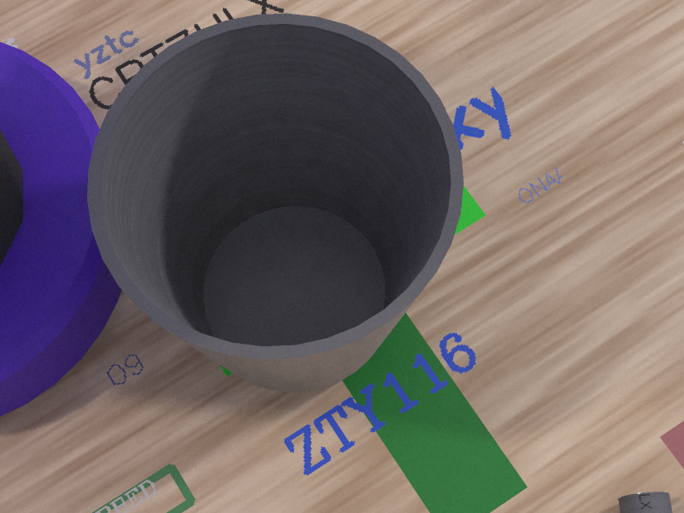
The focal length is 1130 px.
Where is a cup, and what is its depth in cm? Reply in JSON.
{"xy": [276, 195], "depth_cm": 35.0}
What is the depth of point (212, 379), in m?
0.343
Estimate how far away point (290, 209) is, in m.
0.357
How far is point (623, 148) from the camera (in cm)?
36.7
